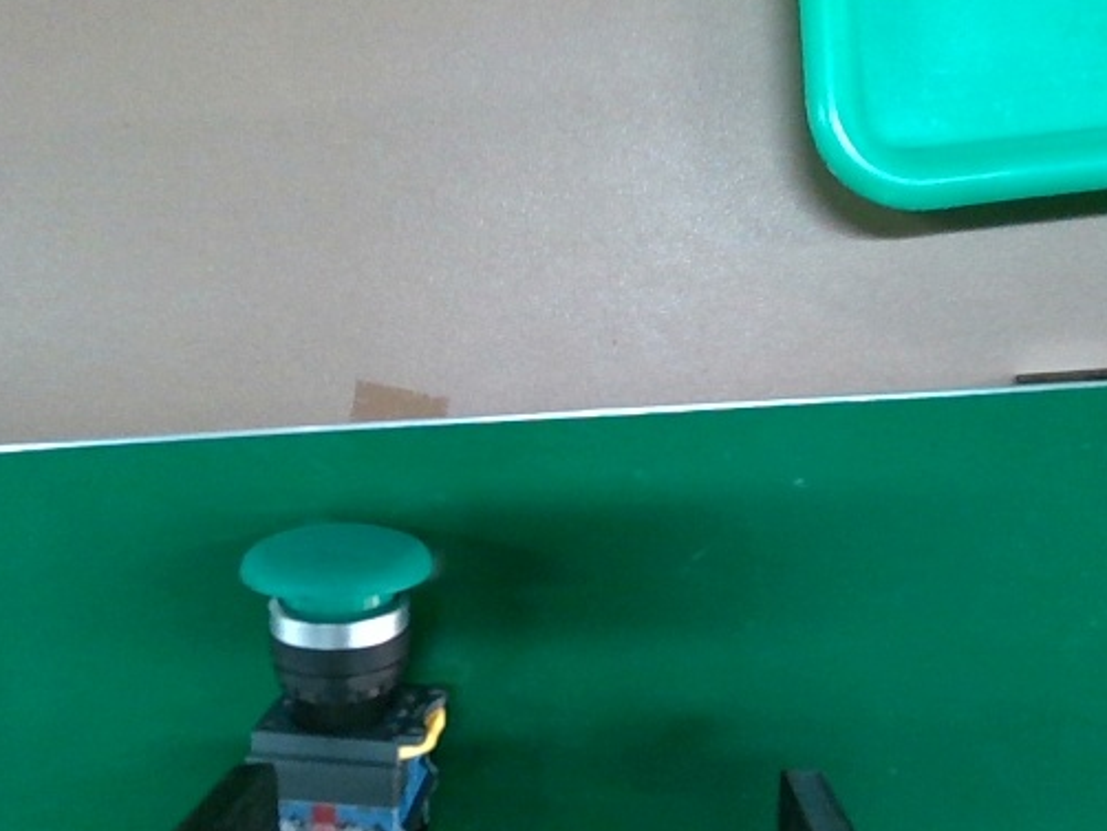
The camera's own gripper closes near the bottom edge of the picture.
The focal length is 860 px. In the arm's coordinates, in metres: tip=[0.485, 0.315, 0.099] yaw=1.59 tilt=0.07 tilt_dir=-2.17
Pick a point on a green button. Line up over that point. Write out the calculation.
Green button: pixel (329, 572)
Going straight down, the gripper lands at: (552, 730)
Gap right in the image ≈ -0.043 m
Gap up in the image ≈ 0.041 m
Image right, in the arm's axes = (cos(yaw), sin(yaw)) = (cos(1.59), sin(1.59)) = (-0.019, 1.000)
Image up, in the arm's axes = (-sin(yaw), cos(yaw)) = (-1.000, -0.019)
Move = gap right × image right + gap up × image up = -0.043 × (-0.019, 1.000) + 0.041 × (-1.000, -0.019) = (-0.040, -0.044) m
Goal = tip + move = (0.485, 0.315) + (-0.040, -0.044) = (0.445, 0.271) m
Length of the move = √((-0.040)² + (-0.044)²) = 0.059 m
Lined up before moving (within 0.02 m)? 0.059 ≥ 0.02, so no
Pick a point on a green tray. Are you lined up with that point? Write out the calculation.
Green tray: pixel (975, 76)
Going straight down, the gripper lands at: (552, 730)
Gap right in the image ≈ 0.120 m
Gap up in the image ≈ 0.170 m
Image right, in the arm's axes = (cos(yaw), sin(yaw)) = (cos(1.59), sin(1.59)) = (-0.019, 1.000)
Image up, in the arm's axes = (-sin(yaw), cos(yaw)) = (-1.000, -0.019)
Move = gap right × image right + gap up × image up = 0.120 × (-0.019, 1.000) + 0.170 × (-1.000, -0.019) = (-0.172, 0.117) m
Goal = tip + move = (0.485, 0.315) + (-0.172, 0.117) = (0.313, 0.432) m
Length of the move = √((-0.172)² + 0.117²) = 0.208 m
Lined up (within 0.02 m)? 0.208 ≥ 0.02, so no
